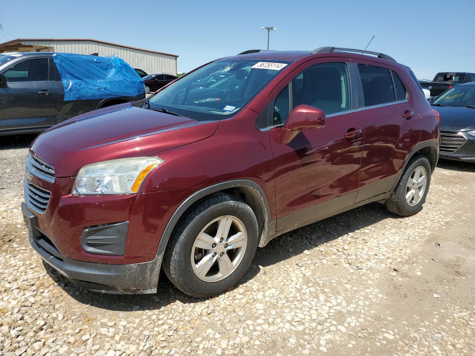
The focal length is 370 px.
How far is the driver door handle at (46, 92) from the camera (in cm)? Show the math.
Edges: (38, 92), (53, 92)
Actual size ≈ 29.7 cm
Size in the image = 53 - 38 = 15 px
Depth = focal length × actual size / size in the image = 370 × 29.7 / 15 = 732.6 cm
